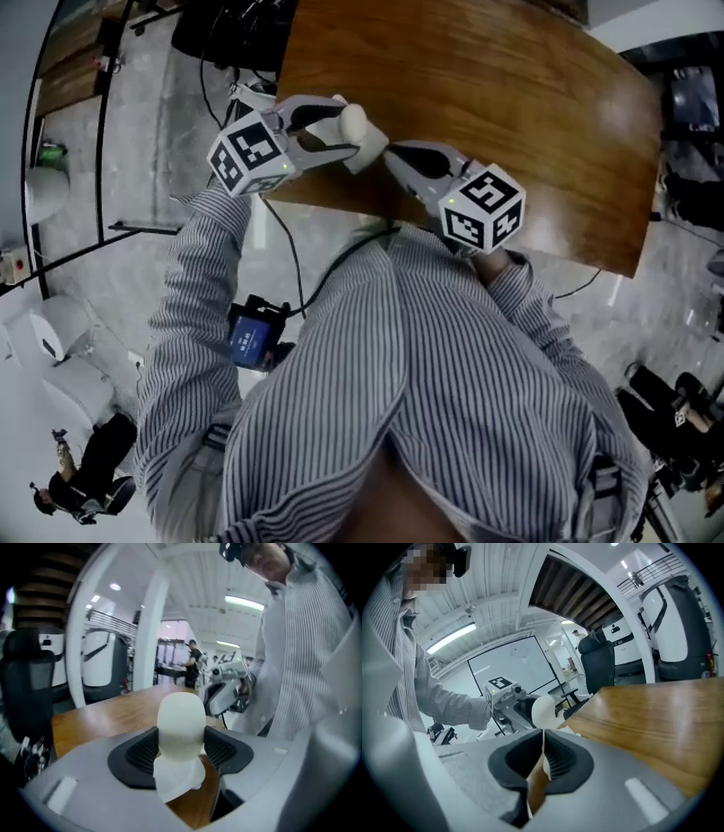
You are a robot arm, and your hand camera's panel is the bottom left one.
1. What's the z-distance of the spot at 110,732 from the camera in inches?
The camera is 8.5 in from the spot at 110,732.
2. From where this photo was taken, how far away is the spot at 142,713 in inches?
14.7 in.
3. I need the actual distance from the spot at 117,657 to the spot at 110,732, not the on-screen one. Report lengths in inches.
51.9 in or so.
